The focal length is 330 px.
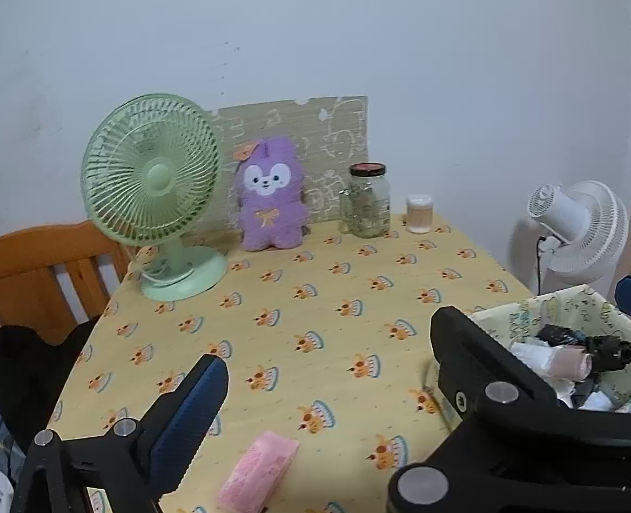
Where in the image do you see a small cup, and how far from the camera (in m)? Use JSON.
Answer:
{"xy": [420, 213], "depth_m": 0.651}

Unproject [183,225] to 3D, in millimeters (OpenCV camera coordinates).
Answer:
(-202, -48, 479)

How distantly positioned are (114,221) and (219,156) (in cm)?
18.3

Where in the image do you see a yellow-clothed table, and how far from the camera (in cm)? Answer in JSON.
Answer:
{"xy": [302, 319], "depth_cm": 45.1}

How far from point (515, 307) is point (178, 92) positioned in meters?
0.70

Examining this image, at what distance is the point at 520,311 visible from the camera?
0.27 metres

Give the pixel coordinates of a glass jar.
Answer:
(370, 200)

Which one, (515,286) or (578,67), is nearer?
(515,286)

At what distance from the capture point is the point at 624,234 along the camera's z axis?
529 mm

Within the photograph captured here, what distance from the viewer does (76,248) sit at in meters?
0.67

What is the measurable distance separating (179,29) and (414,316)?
0.70 m

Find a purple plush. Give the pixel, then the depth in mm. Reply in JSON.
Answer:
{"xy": [273, 194], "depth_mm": 618}

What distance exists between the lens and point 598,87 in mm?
647

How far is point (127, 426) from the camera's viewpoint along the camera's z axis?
0.07 meters

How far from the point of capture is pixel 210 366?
0.344ft

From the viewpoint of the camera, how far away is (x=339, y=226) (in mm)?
726

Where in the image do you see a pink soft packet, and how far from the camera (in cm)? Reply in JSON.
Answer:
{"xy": [259, 475], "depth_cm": 24.1}

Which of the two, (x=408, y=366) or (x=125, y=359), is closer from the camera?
(x=408, y=366)

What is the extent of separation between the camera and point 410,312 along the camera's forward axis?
43.9cm

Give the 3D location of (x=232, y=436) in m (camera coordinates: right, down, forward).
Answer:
(-0.087, 0.176, 0.290)

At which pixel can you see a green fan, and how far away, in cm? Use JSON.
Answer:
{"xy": [154, 181], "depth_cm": 39.7}

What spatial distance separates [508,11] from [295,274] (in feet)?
2.66

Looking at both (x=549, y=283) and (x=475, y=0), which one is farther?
(x=549, y=283)
